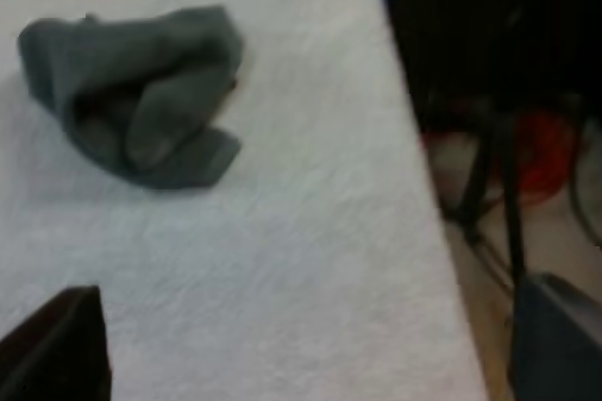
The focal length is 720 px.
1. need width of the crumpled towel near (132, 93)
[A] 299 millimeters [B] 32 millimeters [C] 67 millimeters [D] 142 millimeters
D
